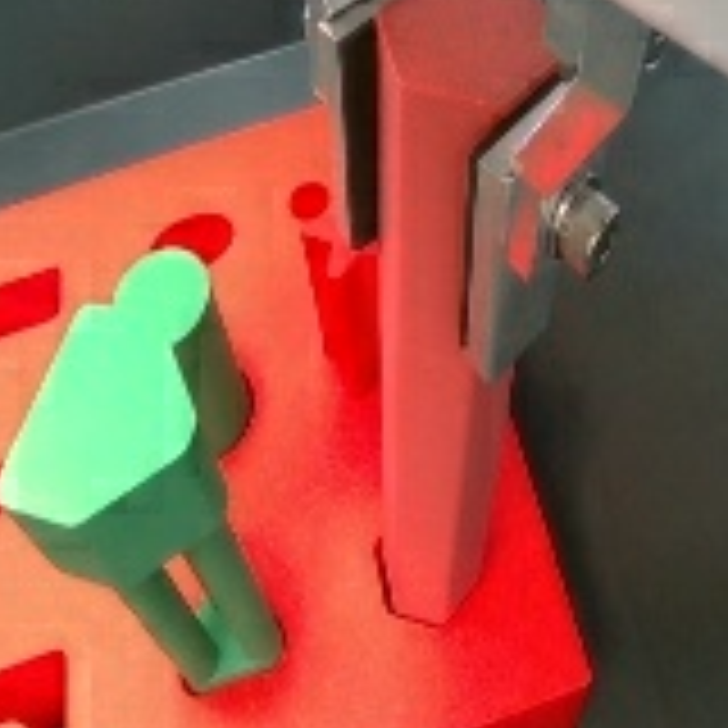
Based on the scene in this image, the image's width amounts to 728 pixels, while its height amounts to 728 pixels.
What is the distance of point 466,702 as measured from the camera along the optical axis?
215 millimetres

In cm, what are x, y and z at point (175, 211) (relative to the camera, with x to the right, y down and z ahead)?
(-8.5, -5.1, 32.7)

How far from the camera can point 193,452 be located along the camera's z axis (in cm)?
15.0

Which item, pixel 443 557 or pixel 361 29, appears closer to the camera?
pixel 361 29

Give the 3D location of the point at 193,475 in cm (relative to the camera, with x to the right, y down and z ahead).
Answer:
(-3.6, 1.8, 15.2)

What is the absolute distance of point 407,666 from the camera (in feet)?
0.73

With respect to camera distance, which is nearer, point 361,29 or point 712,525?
point 361,29

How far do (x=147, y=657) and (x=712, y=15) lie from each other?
0.22m

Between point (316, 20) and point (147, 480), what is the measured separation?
0.07m

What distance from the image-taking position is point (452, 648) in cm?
22.3

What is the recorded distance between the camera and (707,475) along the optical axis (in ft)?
0.73

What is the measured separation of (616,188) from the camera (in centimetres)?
27.0

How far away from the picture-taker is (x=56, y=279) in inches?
12.64

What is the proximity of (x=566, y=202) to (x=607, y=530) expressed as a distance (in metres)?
0.17

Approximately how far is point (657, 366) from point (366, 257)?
0.11 meters

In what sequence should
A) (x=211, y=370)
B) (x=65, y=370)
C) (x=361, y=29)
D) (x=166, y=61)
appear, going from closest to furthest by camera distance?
(x=361, y=29) → (x=65, y=370) → (x=211, y=370) → (x=166, y=61)

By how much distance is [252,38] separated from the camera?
44.7cm

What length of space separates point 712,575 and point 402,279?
139mm

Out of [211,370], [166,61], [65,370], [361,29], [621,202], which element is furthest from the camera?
[166,61]

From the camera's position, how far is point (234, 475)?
26.2 cm

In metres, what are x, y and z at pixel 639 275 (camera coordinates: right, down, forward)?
(0.101, -0.024, 0.256)

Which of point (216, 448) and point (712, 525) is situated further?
point (216, 448)
